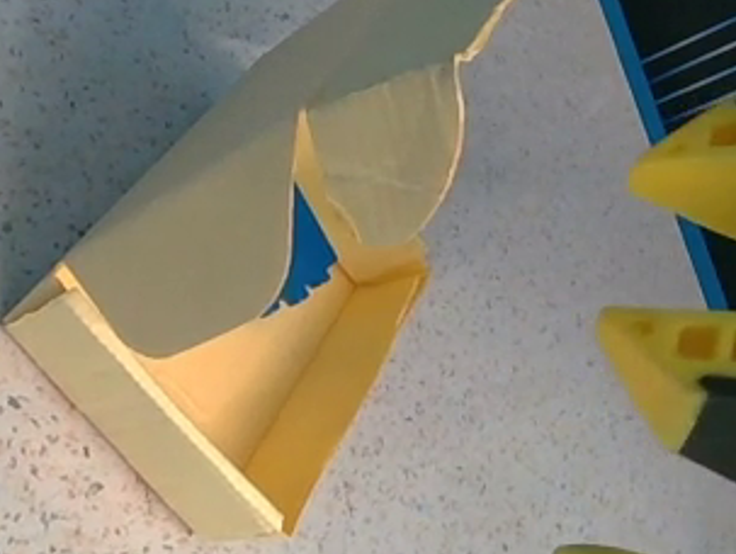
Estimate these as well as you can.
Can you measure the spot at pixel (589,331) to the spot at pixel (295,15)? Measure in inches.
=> 10.3
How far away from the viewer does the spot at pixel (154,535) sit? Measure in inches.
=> 12.1
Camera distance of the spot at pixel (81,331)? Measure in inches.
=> 10.4
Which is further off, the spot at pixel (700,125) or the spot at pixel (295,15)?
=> spot at pixel (295,15)
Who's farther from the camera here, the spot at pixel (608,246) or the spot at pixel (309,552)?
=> spot at pixel (608,246)
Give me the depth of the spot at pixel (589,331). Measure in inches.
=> 22.9
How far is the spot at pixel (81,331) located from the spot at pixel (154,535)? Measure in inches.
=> 3.3
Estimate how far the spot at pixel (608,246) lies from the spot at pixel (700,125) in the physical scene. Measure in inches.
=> 13.7
